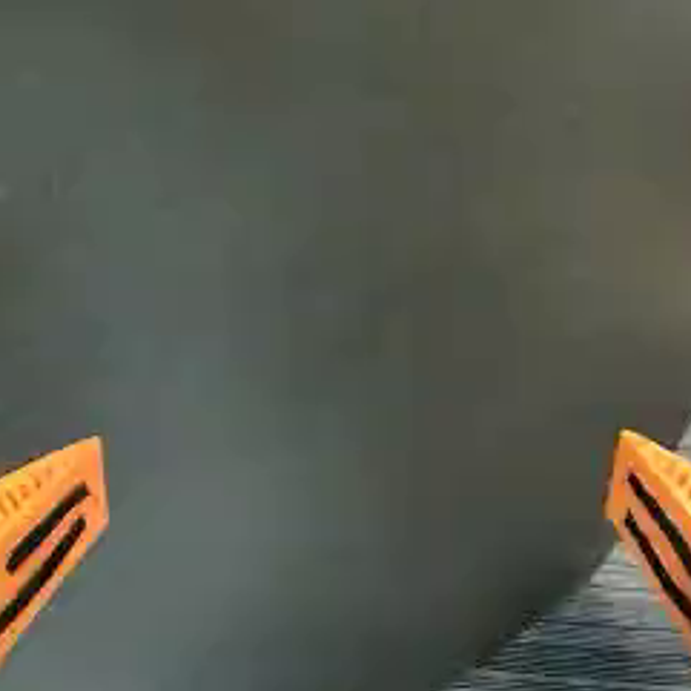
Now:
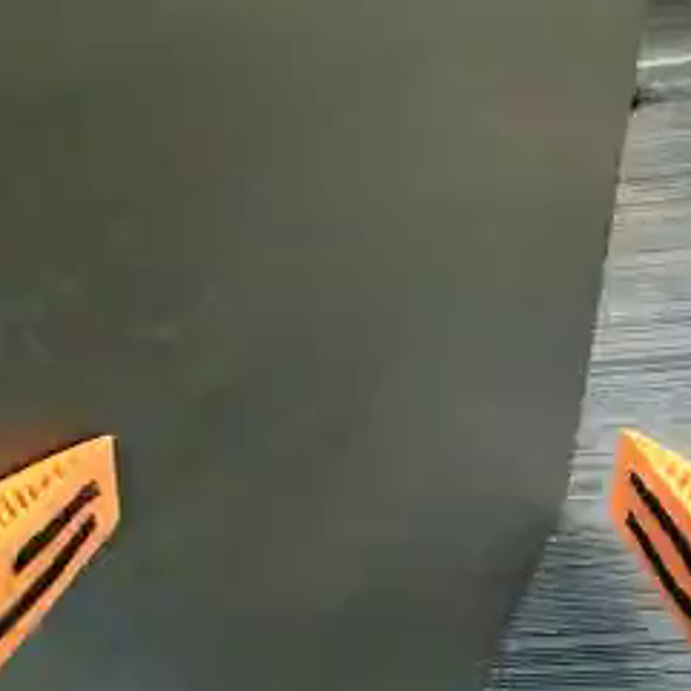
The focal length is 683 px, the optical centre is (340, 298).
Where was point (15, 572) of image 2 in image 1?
on the gripper
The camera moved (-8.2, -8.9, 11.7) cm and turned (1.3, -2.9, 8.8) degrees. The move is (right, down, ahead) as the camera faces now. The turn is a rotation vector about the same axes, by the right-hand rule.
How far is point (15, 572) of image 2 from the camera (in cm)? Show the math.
Match in image 1: it moves with the camera, so can't triangulate
Depth ≈ 14.6 cm
